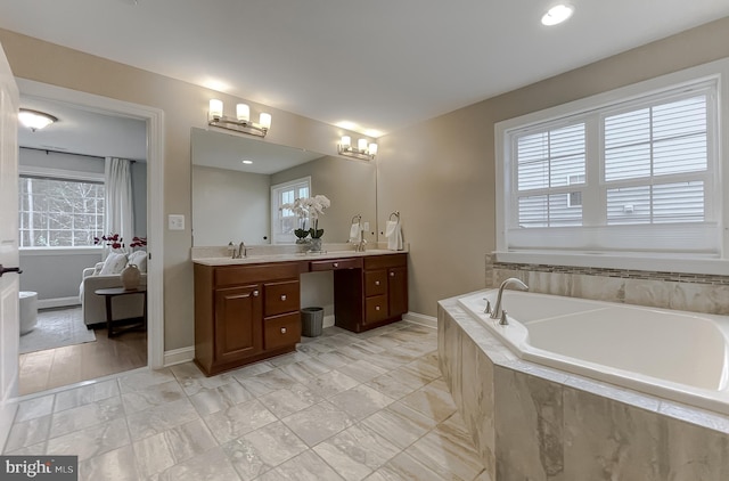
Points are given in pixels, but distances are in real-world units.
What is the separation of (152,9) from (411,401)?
2.77 m

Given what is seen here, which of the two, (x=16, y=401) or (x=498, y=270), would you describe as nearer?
(x=16, y=401)

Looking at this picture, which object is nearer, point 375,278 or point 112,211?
point 375,278

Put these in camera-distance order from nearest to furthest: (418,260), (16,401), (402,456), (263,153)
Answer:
(402,456), (16,401), (263,153), (418,260)

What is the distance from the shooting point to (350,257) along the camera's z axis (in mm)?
3158

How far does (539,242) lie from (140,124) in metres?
4.43

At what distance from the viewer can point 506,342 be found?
141cm

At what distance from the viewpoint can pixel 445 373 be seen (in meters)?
2.11

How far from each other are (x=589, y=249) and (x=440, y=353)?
4.69ft

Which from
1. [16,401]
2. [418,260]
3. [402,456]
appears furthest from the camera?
[418,260]

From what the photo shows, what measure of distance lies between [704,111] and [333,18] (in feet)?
7.94

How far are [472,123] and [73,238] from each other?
20.3 feet

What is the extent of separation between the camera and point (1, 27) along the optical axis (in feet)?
6.06

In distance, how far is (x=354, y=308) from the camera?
328 cm

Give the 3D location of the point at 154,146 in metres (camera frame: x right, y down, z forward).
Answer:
(-1.65, -0.74, 2.36)

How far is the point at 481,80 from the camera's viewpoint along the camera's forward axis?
8.33 ft

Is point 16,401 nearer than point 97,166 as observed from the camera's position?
Yes

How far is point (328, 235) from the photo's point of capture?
351 cm

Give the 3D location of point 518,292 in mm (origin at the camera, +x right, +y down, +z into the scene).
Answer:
(1259, 423, 2457)

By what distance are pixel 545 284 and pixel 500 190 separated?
2.94 feet

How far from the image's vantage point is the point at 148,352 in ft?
7.72

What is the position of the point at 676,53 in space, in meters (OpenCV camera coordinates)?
(2.04, -1.23, 1.97)

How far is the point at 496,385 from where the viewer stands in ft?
4.01
